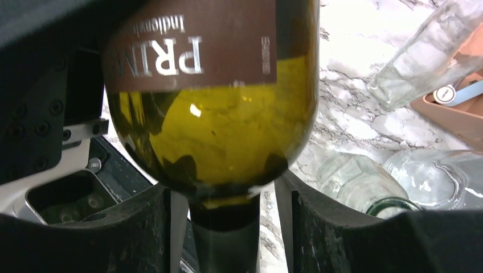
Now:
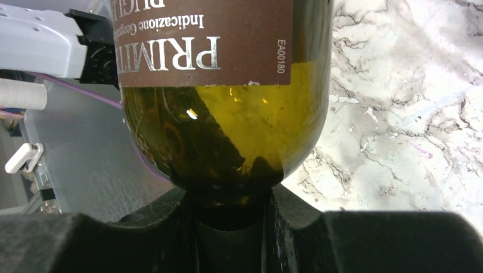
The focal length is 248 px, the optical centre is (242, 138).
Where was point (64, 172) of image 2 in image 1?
out of view
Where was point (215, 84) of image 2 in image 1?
moved
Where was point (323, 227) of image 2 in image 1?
on the gripper
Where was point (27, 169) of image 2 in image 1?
out of view
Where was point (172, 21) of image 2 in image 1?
moved
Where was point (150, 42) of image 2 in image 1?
moved
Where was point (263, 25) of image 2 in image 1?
moved
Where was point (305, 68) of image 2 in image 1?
moved
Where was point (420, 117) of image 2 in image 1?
hidden
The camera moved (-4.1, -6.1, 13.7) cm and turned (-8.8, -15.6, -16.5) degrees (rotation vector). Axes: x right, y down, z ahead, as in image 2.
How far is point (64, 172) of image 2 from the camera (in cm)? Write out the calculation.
Match in image 1: out of view, so can't triangulate
Estimated depth ≈ 59.6 cm
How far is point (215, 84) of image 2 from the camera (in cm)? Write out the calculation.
Match in image 1: it moved, so can't triangulate
Estimated depth ≈ 6.0 cm
